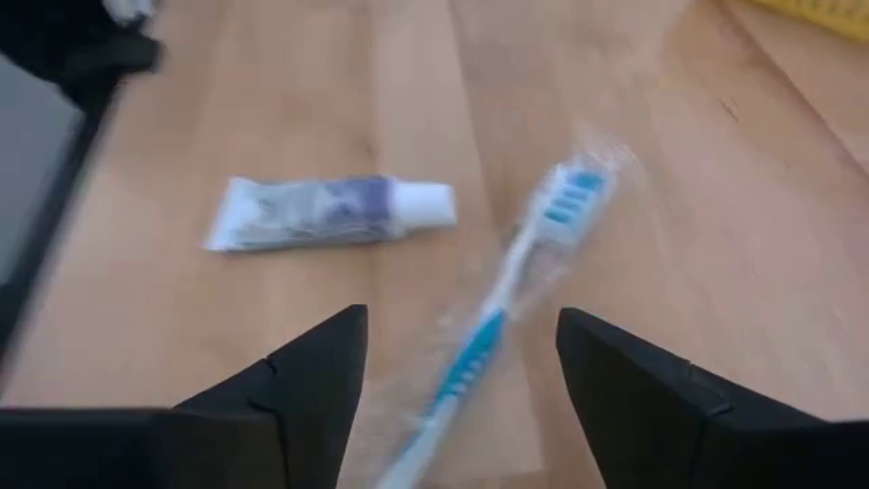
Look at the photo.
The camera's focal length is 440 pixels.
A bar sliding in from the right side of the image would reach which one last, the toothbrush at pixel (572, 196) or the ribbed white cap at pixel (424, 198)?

the ribbed white cap

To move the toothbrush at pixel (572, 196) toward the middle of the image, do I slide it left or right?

left

